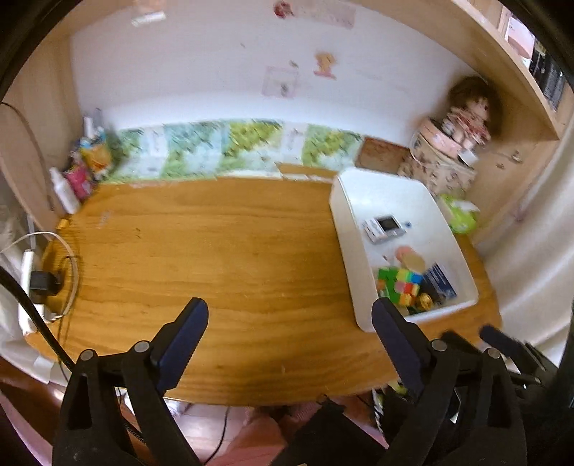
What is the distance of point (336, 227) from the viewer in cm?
43.5

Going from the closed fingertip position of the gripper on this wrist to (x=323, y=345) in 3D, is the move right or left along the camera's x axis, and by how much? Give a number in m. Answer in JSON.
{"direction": "right", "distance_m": 0.055}

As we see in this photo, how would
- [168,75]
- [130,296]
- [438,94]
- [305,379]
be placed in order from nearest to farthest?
[305,379], [130,296], [168,75], [438,94]

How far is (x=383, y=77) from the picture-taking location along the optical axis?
38.6 cm

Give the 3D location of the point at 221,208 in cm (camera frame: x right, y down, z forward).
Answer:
(-13.4, -6.3, 43.1)

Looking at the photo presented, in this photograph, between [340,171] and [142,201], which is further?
[340,171]

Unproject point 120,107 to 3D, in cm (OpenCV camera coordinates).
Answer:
(-42.7, -33.7, 36.0)

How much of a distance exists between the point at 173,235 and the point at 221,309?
0.172 meters

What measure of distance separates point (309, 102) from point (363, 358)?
0.538 m

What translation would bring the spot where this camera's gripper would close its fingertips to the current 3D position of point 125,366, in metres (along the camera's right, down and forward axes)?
(-0.059, 0.011, -0.077)

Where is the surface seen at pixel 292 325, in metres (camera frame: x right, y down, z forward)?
(0.008, 0.131, 0.318)

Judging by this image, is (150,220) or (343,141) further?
(343,141)

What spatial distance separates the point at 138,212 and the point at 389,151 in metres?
0.677

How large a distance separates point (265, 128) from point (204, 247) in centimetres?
32.9

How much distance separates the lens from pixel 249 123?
18.93 inches

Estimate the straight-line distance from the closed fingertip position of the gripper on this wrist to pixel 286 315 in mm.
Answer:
212

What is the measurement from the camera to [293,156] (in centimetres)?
57.2

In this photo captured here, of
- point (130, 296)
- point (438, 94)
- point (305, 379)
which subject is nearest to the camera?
point (305, 379)

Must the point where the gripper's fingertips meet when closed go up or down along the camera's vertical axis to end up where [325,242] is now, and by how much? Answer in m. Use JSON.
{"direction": "up", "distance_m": 0.029}

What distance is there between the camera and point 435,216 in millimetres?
420

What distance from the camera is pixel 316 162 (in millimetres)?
575

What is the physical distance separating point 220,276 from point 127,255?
0.193 metres

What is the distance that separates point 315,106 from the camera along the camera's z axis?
45.5cm

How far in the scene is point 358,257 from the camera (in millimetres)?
330

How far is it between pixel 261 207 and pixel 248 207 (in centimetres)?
2.7

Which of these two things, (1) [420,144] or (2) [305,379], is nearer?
(2) [305,379]

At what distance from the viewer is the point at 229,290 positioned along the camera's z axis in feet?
1.096
